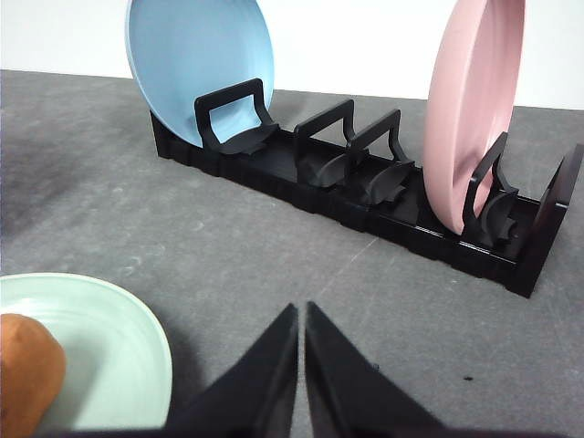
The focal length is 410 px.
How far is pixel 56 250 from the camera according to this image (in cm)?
33.2

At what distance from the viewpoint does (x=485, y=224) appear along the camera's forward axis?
33.5cm

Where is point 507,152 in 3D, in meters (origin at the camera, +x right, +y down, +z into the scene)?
(0.256, -0.080, 0.511)

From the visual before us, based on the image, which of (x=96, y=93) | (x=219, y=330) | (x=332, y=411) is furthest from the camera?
(x=96, y=93)

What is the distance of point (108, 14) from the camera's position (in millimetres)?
694

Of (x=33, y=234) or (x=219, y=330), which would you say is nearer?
(x=219, y=330)

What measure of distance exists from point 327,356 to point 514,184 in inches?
16.70

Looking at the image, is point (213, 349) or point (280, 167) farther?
point (280, 167)

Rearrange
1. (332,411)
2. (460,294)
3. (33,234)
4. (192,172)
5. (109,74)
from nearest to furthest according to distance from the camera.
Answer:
(332,411), (460,294), (33,234), (192,172), (109,74)

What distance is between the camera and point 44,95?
25.75 inches

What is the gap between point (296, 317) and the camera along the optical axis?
0.377ft

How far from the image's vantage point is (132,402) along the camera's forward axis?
8.60 inches

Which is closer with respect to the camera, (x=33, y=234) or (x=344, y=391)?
(x=344, y=391)

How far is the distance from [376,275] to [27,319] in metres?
0.23

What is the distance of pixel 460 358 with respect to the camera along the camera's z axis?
0.838 feet

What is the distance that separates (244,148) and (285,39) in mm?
291

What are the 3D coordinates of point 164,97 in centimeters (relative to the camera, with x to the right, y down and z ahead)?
(-13.9, -12.4, 42.5)

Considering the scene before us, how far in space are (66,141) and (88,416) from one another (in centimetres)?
39.5

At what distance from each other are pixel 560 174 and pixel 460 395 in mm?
184

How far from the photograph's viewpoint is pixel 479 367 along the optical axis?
0.25 m

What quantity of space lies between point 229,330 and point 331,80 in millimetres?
530

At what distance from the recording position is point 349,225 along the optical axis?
369 mm

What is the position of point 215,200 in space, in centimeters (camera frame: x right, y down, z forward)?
(-8.2, -1.7, 40.4)
